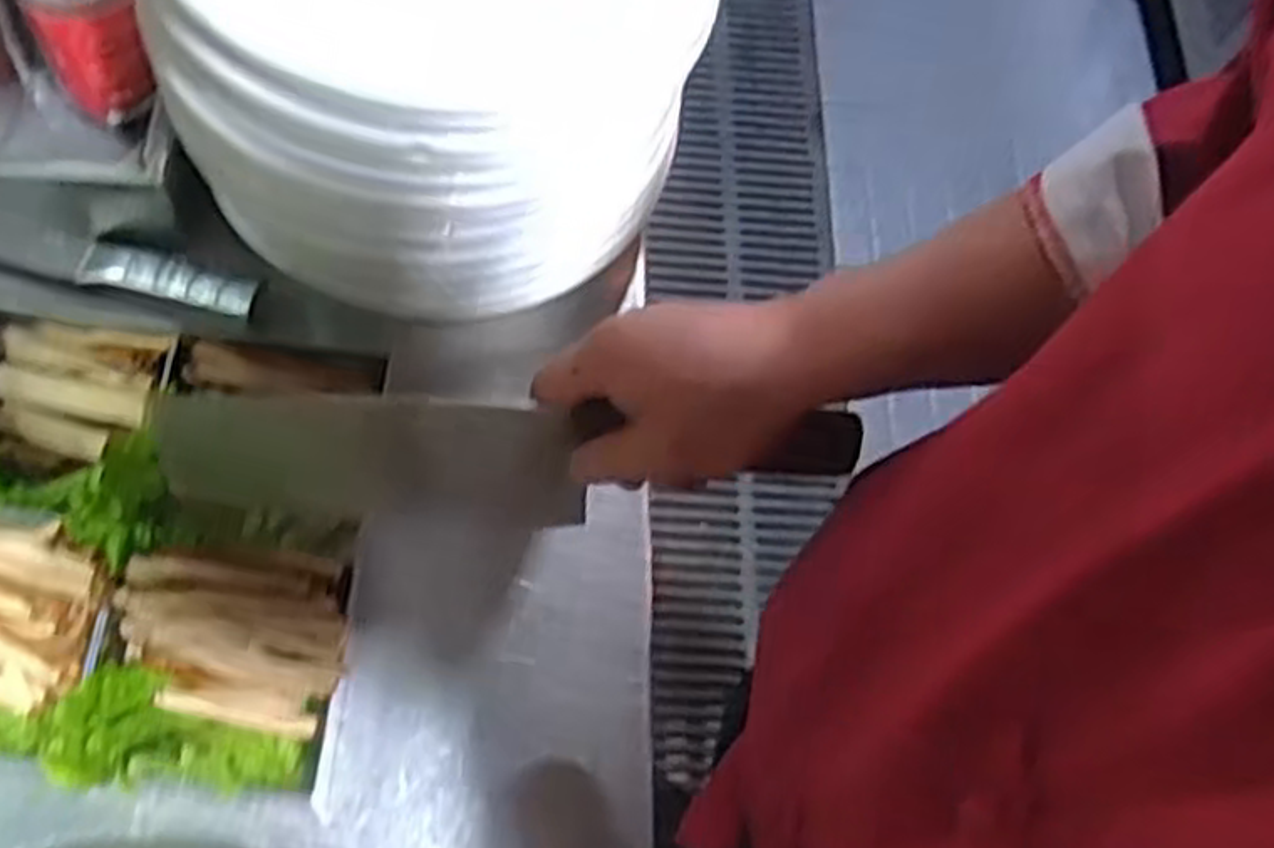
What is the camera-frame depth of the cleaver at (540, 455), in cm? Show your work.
Edges: (156, 459), (855, 459)
Physical size parallel to the image plane ≈ 32.6 cm
Apparent size = 855 − 156 = 699 px
Focal length ≈ 1190 px
Depth = focal length × physical size / apparent size = 1190 × 32.6 / 699 = 55.5 cm
